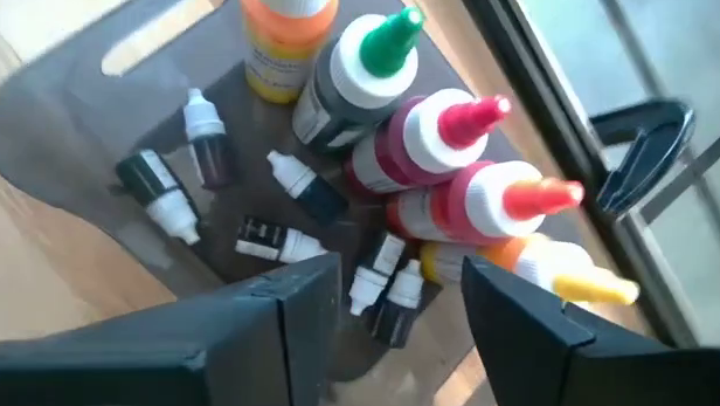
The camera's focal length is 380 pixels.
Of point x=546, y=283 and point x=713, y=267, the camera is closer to point x=546, y=283.
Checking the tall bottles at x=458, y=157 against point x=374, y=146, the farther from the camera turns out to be point x=374, y=146.
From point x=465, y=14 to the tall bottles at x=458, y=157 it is 163mm.
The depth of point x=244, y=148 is 204mm.
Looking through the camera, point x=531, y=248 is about 145mm away.
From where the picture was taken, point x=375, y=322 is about 216mm away.
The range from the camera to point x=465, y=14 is 247mm.
